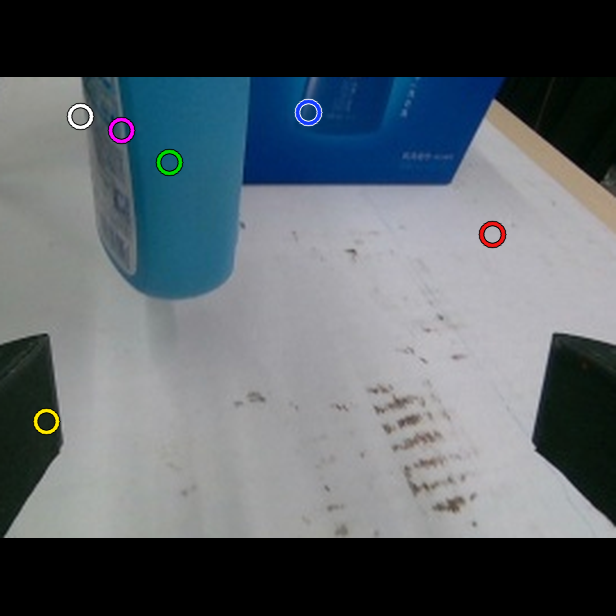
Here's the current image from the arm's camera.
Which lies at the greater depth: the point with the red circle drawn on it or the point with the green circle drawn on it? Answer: point with the red circle drawn on it
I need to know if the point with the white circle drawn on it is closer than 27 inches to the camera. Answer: Yes
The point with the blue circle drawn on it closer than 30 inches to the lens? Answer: Yes
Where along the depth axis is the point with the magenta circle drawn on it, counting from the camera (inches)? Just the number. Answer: 5.6
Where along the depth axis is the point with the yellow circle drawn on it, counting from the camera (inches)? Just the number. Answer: 3.2
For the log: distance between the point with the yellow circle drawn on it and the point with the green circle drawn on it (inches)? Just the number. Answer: 3.6
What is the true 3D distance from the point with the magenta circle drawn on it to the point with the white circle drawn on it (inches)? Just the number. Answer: 13.1
